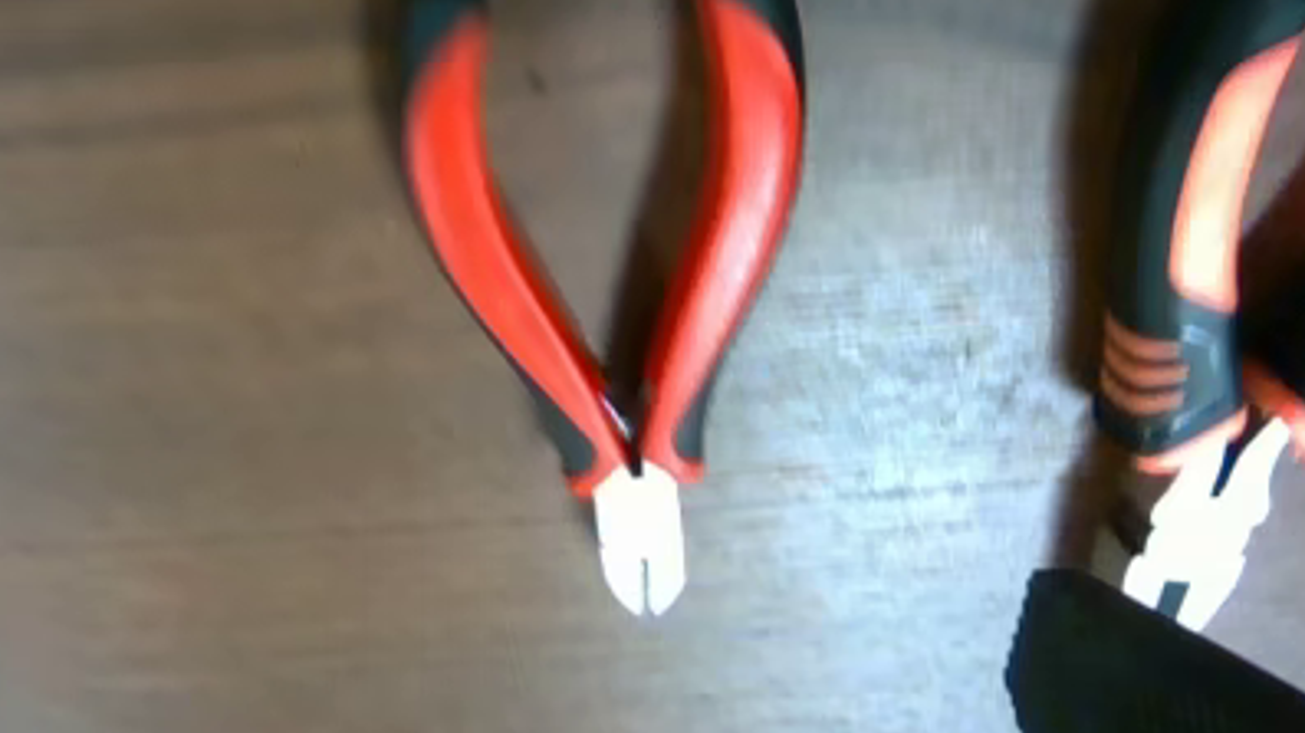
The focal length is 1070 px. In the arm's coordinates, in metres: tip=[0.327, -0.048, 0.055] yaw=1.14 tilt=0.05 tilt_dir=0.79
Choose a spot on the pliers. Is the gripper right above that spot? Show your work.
Pliers: at (619, 419)
Spot straight below the gripper: (479, 317)
Offset right in the picture ≈ 0.020 m
Offset up in the picture ≈ -0.020 m
Picture right, in the arm's axes = (cos(yaw), sin(yaw)) = (cos(1.14), sin(1.14)) = (0.418, 0.909)
Picture up, in the arm's axes = (-sin(yaw), cos(yaw)) = (-0.909, 0.418)
Move = offset right × picture right + offset up × picture up = 0.020 × (0.418, 0.909) + (-0.020) × (-0.909, 0.418) = (0.027, 0.010) m
Goal = tip + move = (0.327, -0.048) + (0.027, 0.010) = (0.354, -0.038) m
Distance to move = √(0.027² + 0.010²) = 0.029 m
Lined up (within 0.02 m)? 0.029 ≥ 0.02, so no
